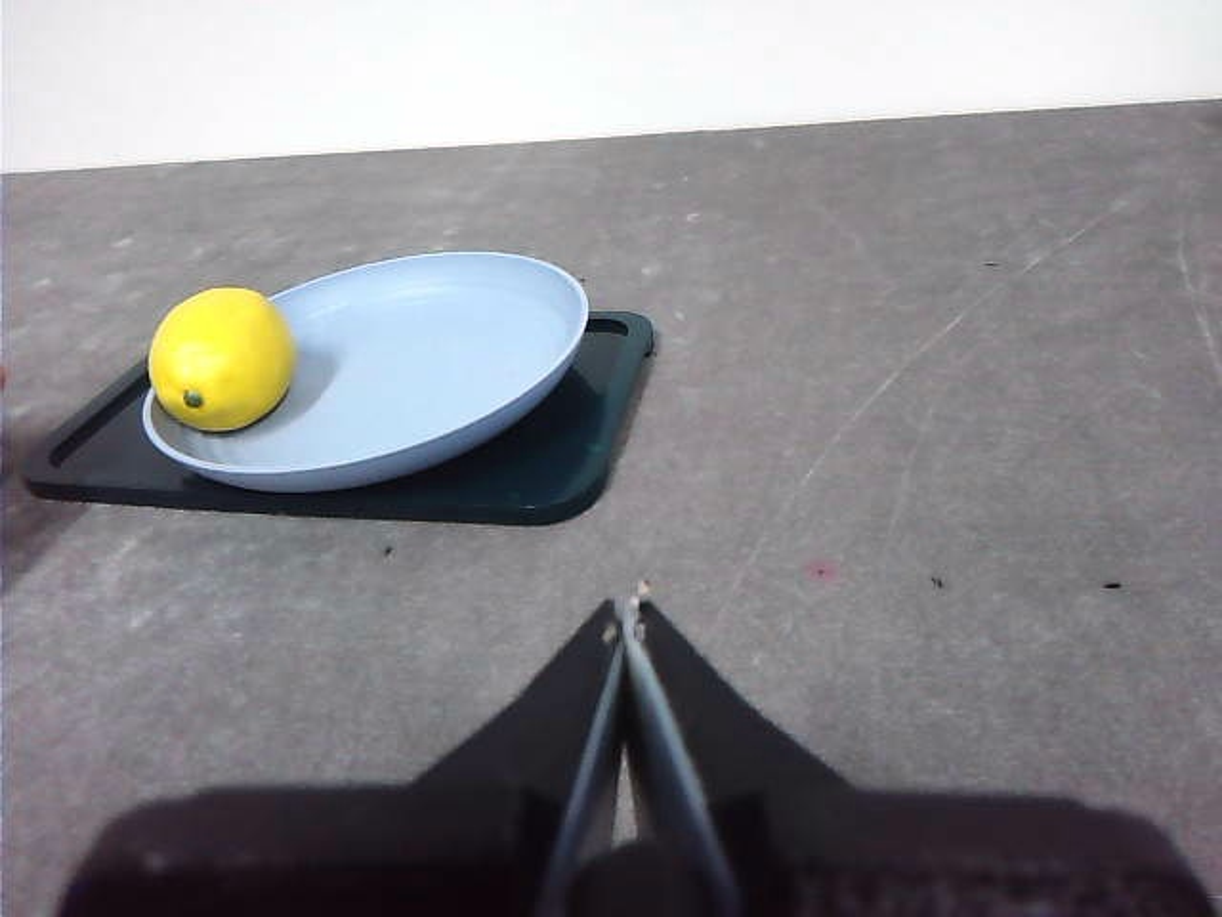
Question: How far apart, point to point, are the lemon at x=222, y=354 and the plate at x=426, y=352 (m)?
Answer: 0.10 m

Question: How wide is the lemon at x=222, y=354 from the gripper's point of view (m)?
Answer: 0.06 m

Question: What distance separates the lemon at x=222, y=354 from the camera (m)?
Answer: 0.36 m

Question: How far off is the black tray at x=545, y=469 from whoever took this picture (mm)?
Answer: 346 mm

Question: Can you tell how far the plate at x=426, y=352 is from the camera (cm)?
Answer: 43 cm

